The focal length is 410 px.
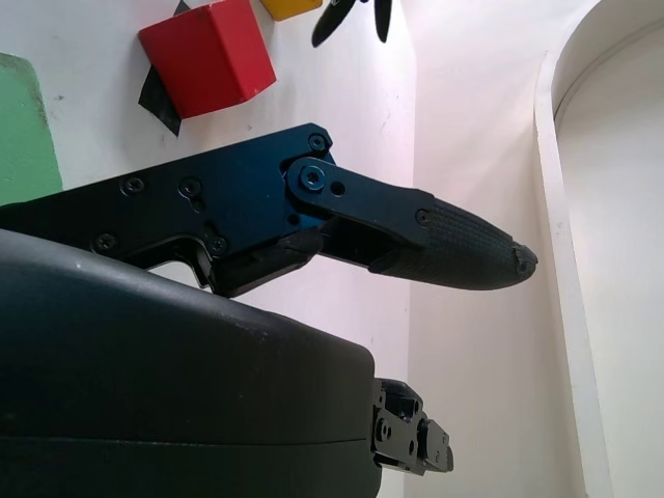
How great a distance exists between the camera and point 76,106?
17.9 centimetres

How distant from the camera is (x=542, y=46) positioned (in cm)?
100.9

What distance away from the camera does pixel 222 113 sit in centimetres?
27.3

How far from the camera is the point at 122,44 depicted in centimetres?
20.3

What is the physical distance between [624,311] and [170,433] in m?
0.830

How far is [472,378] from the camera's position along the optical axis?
70.5cm

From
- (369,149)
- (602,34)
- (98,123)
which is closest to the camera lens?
(98,123)

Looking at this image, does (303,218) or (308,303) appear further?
(308,303)

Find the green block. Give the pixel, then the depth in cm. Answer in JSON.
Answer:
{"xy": [21, 136], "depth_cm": 11.1}

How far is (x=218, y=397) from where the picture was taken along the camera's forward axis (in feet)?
0.207

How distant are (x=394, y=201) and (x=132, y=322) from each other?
6.1cm

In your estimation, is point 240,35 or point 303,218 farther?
point 240,35

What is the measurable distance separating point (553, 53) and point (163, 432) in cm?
102.6

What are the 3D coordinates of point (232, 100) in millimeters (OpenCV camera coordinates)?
(-58, -81, 219)

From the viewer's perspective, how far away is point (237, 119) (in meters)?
0.288

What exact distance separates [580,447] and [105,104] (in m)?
0.554

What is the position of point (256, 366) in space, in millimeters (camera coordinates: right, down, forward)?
(-14, 20, 69)

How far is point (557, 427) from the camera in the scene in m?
0.615
